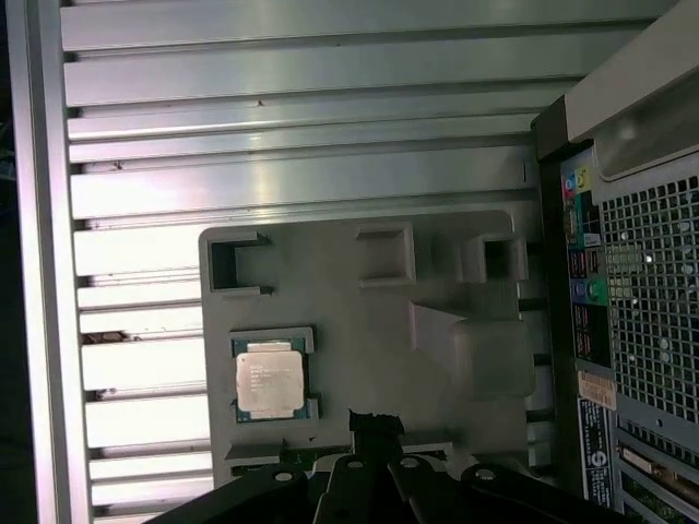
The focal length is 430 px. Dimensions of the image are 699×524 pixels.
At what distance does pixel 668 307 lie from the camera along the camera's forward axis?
205mm

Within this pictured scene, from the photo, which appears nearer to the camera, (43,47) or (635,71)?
(635,71)

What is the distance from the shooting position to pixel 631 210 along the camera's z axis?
0.737 ft

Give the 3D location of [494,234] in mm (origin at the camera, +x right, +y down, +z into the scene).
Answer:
(89, -21, 262)

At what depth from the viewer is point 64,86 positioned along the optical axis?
30.1 centimetres

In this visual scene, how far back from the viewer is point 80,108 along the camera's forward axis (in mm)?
302

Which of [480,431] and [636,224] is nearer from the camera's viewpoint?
[636,224]

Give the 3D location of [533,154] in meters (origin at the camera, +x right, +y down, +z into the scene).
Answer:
(0.133, -0.081, 0.307)

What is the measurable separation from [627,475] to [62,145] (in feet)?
1.418

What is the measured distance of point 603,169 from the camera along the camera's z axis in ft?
0.806

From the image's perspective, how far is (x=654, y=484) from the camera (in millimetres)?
239

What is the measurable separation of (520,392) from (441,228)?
158 mm

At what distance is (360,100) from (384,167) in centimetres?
5.1

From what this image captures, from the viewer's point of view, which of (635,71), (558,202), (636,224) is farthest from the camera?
(558,202)

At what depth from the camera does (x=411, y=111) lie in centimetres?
30.7

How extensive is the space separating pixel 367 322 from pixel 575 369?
0.468ft

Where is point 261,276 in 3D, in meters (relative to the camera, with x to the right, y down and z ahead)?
(-0.059, 0.006, 0.296)

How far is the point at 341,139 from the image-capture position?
1.002 ft

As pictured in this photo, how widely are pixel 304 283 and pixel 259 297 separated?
3.2 cm

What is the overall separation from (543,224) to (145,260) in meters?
0.274

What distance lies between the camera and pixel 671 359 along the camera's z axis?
0.673 ft

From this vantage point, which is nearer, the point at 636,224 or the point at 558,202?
the point at 636,224

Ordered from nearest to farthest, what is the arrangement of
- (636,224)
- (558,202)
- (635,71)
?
(635,71)
(636,224)
(558,202)
